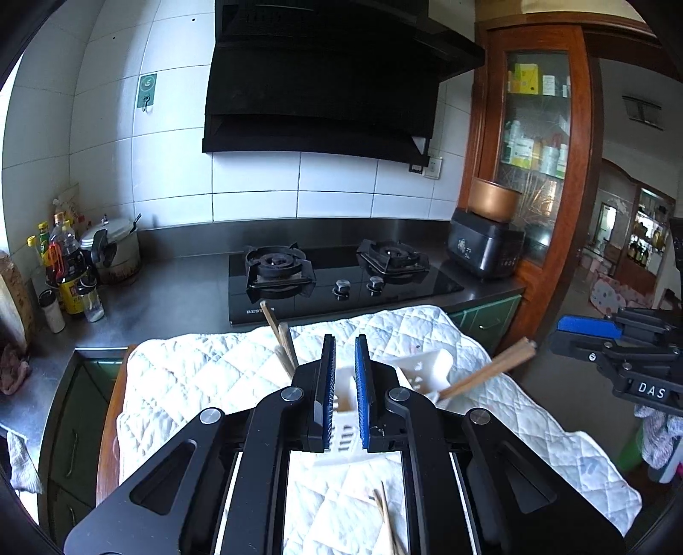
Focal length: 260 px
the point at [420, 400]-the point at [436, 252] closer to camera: The point at [420, 400]
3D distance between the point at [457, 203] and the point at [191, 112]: 131.0 cm
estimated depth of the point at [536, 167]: 88.2 cm
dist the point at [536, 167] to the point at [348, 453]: 127.3 cm
